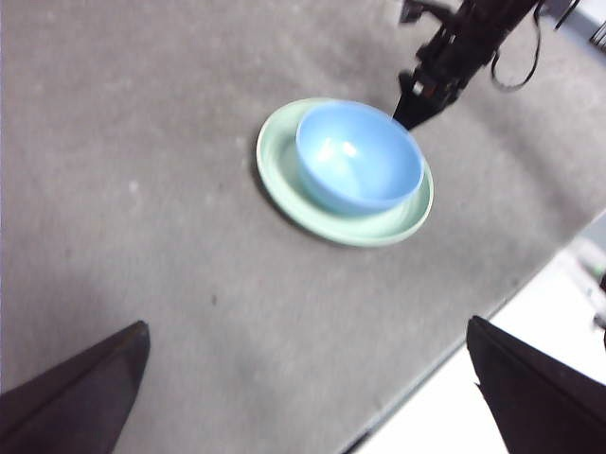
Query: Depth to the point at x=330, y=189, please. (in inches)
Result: Roughly 16.2 in from the viewpoint.
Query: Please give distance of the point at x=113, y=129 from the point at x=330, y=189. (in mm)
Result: Roughly 230 mm in a straight line.
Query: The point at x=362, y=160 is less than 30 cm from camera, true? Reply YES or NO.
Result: NO
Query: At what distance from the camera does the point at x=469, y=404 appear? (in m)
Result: Maybe 0.375 m.
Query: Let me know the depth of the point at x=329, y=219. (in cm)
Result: I'd estimate 44.1 cm.
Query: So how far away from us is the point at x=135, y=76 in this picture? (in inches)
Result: 19.2 in.
